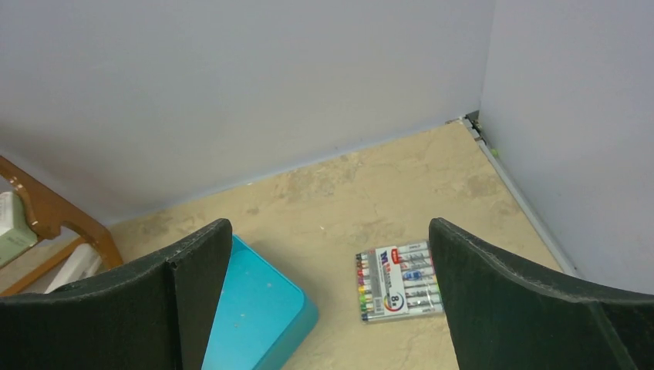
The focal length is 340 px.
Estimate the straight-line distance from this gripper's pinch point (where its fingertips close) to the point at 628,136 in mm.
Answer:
325

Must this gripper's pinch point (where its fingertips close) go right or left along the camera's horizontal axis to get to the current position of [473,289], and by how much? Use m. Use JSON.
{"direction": "right", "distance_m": 0.045}

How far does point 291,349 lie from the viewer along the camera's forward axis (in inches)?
16.36

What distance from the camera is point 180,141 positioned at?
54.8cm

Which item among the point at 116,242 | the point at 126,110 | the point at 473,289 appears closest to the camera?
the point at 473,289

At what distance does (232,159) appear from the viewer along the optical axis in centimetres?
59.5

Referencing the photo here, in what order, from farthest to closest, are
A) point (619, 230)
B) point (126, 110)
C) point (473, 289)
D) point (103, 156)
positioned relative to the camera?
point (103, 156)
point (126, 110)
point (619, 230)
point (473, 289)

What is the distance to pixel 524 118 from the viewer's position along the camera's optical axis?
1.544 feet

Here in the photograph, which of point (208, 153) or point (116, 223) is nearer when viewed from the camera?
point (208, 153)

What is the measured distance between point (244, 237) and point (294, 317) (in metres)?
0.206

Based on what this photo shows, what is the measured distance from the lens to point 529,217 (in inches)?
18.29

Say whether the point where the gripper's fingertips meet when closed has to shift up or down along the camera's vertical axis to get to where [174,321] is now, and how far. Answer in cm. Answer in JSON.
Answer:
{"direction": "down", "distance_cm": 2.3}

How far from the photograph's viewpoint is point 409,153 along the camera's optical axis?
1.927 ft

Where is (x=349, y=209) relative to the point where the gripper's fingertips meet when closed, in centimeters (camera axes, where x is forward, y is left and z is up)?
(39.4, -2.8, -1.5)

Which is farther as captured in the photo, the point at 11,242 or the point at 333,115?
the point at 333,115

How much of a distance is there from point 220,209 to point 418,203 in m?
0.349

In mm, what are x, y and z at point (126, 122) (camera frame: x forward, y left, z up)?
(503, 314, 103)

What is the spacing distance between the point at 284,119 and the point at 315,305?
297 mm

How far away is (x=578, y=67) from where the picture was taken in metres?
0.345

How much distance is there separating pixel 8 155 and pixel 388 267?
0.594 m

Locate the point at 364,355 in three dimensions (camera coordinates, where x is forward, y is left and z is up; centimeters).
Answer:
(40.6, -3.8, -20.1)

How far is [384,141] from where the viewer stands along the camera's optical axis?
2.024 feet

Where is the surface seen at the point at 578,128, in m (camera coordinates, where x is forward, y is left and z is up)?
(0.370, -0.274, 0.070)

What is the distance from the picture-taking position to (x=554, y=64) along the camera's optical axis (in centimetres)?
37.8

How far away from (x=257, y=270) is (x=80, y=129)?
0.340 meters

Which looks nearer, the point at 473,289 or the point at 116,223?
the point at 473,289

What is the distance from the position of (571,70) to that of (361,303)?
0.362 m
